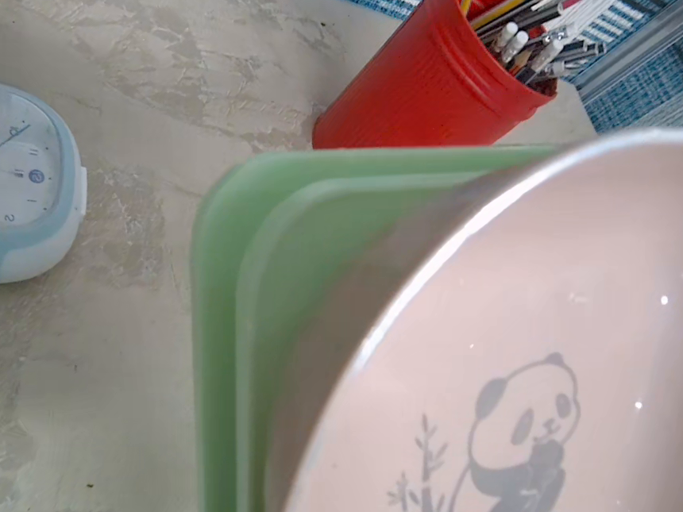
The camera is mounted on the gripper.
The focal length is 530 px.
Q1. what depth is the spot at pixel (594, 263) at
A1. Close to 127mm.

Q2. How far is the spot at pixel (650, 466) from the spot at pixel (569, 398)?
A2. My estimate is 33mm.

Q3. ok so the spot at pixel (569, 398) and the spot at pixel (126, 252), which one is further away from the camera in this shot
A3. The spot at pixel (126, 252) is deeper.

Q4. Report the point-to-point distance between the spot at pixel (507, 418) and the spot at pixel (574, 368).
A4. I'd say 21mm.

